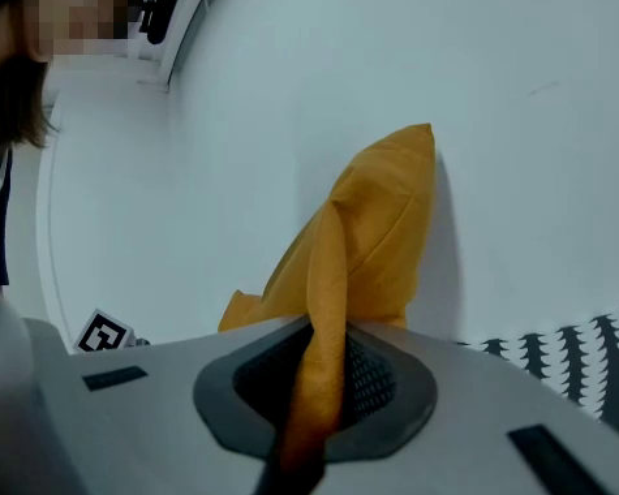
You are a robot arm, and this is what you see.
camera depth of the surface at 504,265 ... 9 inches
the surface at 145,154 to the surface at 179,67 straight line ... 32 inches
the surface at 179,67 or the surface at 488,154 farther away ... the surface at 179,67
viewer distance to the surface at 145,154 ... 41 inches
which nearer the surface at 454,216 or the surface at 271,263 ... the surface at 454,216
